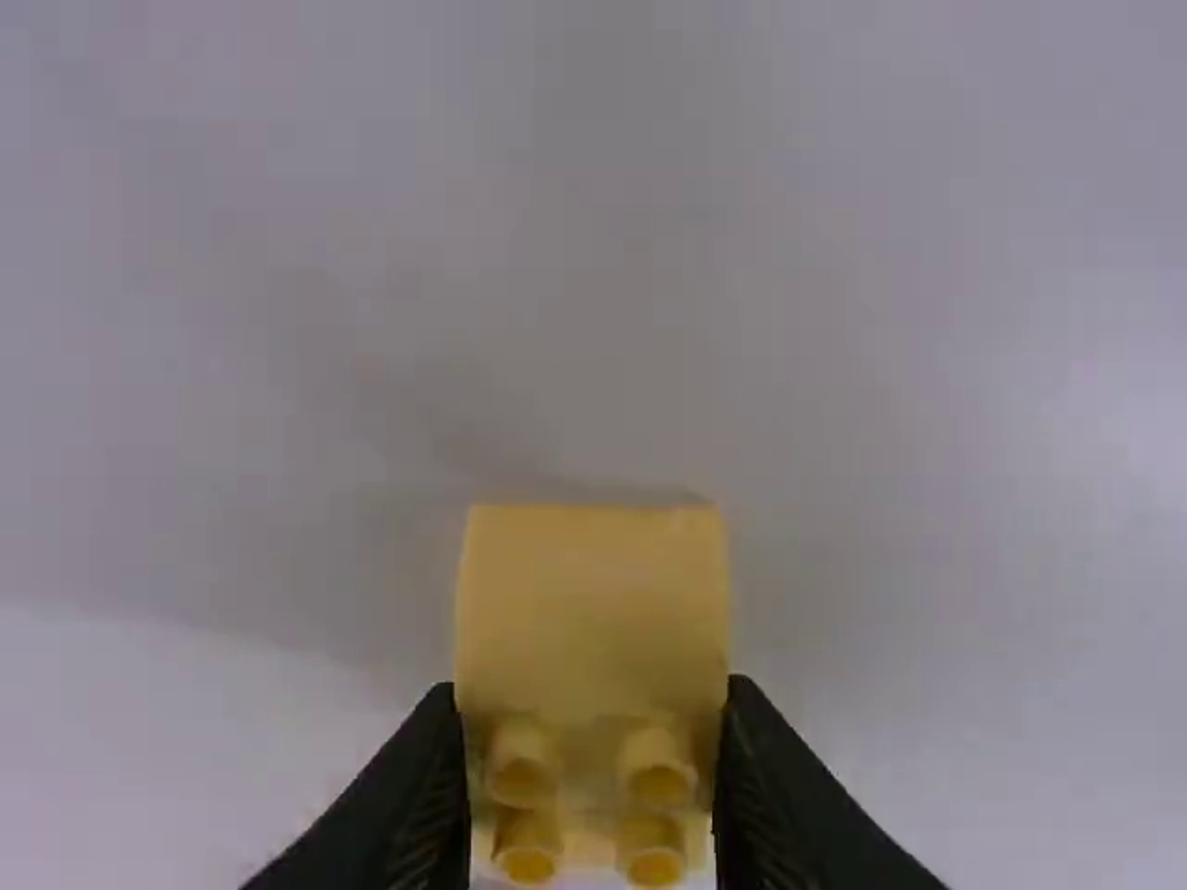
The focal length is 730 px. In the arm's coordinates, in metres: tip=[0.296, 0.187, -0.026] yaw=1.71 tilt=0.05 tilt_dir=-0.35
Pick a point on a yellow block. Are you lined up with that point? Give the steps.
Yellow block: pixel (594, 601)
Where the gripper would land: (601, 720)
Offset right in the image ≈ 0.000 m
Offset up in the image ≈ 0.021 m
Image right, in the arm's axes = (cos(yaw), sin(yaw)) = (cos(1.71), sin(1.71)) = (-0.139, 0.990)
Image up, in the arm's axes = (-sin(yaw), cos(yaw)) = (-0.990, -0.139)
Move = offset right × image right + offset up × image up = 0.000 × (-0.139, 0.990) + 0.021 × (-0.990, -0.139) = (-0.021, -0.003) m
New position = tip + move = (0.296, 0.187) + (-0.021, -0.003) = (0.275, 0.184) m
Distance to move = √((-0.021)² + (-0.003)²) = 0.021 m
Lined up (within 0.02 m)? 0.021 ≥ 0.02, so no
